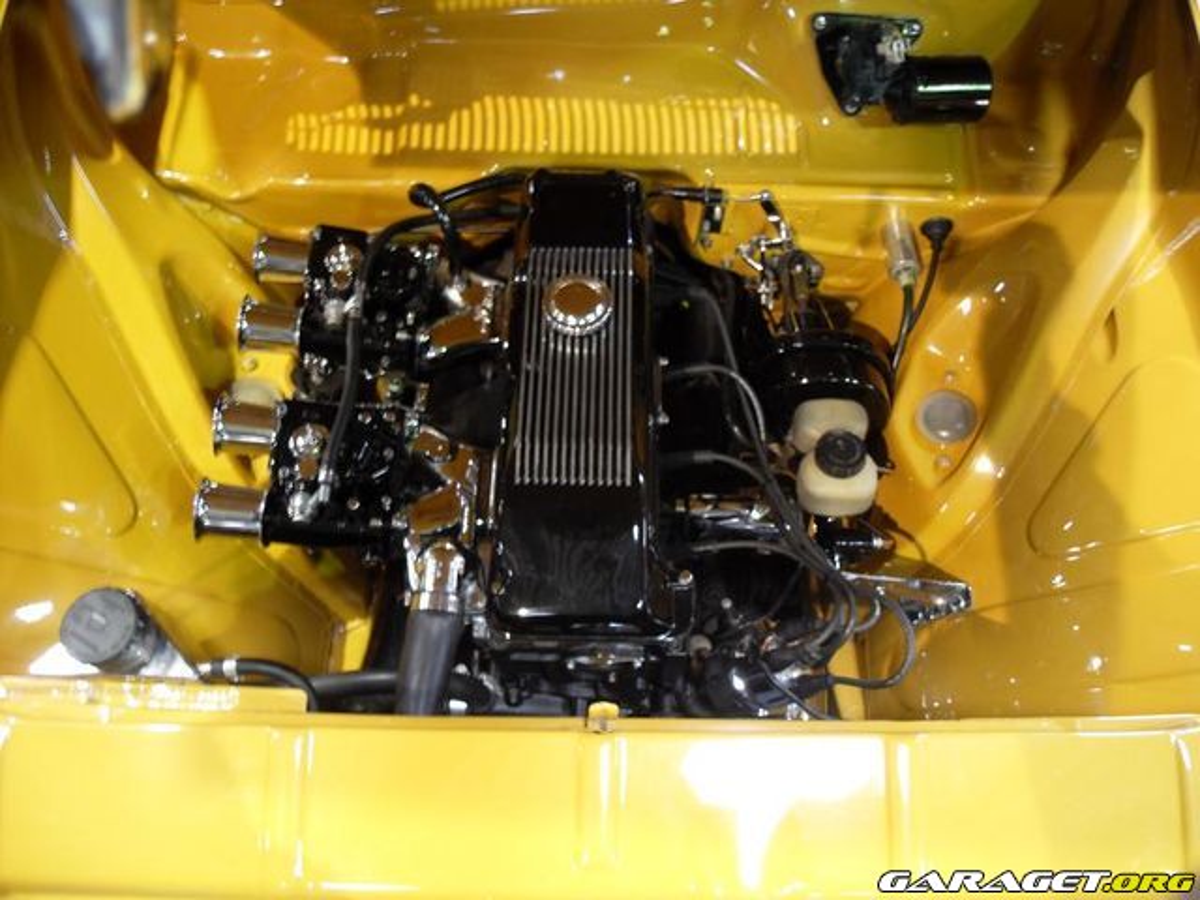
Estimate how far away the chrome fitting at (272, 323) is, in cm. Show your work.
Opposite edges: (237, 323), (300, 323)
True size ≈ 6.5 cm
Apparent size = 300 - 237 = 63 px
Focal length ≈ 970 px
Depth = focal length × true size / apparent size = 970 × 6.5 / 63 = 100.1 cm
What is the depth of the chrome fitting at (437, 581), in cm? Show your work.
Opposite edges: (440, 539), (440, 612)
True size ≈ 6.3 cm
Apparent size = 612 - 539 = 73 px
Depth = focal length × true size / apparent size = 970 × 6.3 / 73 = 83.7 cm
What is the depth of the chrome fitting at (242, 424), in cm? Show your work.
Opposite edges: (212, 421), (281, 421)
True size ≈ 6.6 cm
Apparent size = 281 - 212 = 69 px
Depth = focal length × true size / apparent size = 970 × 6.6 / 69 = 92.8 cm
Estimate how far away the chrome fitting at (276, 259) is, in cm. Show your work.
Opposite edges: (251, 258), (308, 258)
True size ≈ 6.1 cm
Apparent size = 308 - 251 = 57 px
Depth = focal length × true size / apparent size = 970 × 6.1 / 57 = 103.8 cm
